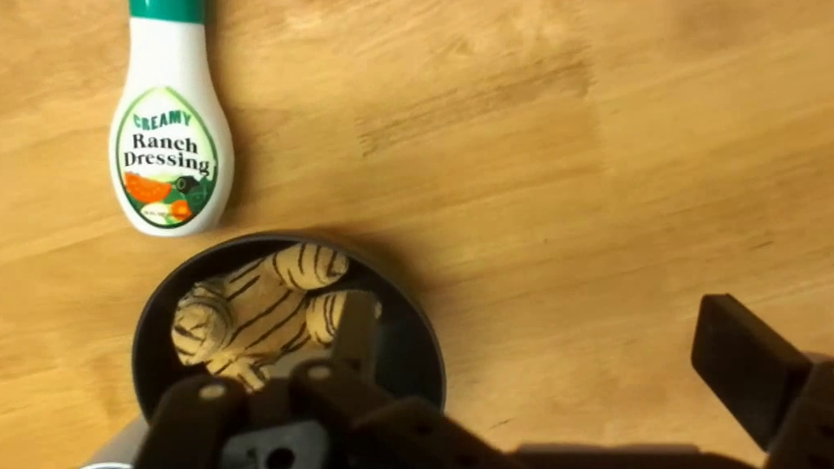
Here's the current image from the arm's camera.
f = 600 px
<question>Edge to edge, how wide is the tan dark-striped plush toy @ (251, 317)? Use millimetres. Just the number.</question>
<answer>57</answer>
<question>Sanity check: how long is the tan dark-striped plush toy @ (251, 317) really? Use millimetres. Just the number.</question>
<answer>96</answer>
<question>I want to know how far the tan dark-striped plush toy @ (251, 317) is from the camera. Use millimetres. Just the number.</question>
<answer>323</answer>
